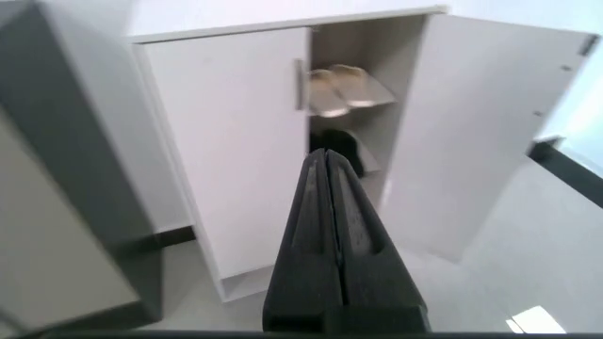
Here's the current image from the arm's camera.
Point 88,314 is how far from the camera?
72.8 cm

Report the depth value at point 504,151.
58.1 cm

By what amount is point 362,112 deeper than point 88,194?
27.0 cm

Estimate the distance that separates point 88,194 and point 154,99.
27.0 cm

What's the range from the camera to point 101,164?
65.9 cm

